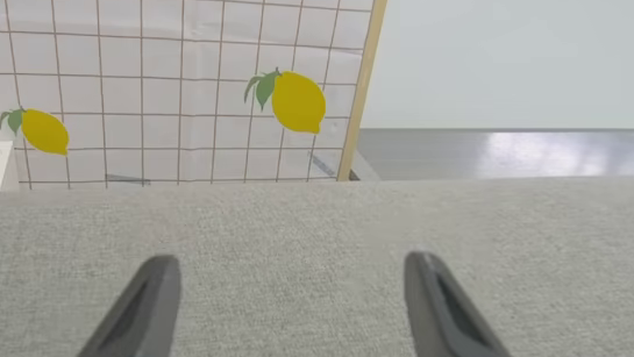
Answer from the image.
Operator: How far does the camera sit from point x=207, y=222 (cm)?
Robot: Its depth is about 24.3 cm.
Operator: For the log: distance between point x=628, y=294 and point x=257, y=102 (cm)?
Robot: approx 61.2 cm
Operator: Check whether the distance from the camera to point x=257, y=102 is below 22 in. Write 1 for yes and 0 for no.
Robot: 0
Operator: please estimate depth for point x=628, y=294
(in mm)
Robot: Roughly 238 mm from the viewpoint.
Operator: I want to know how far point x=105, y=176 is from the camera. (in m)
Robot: Approximately 0.766 m.
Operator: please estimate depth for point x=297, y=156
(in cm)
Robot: Looks like 85.8 cm.
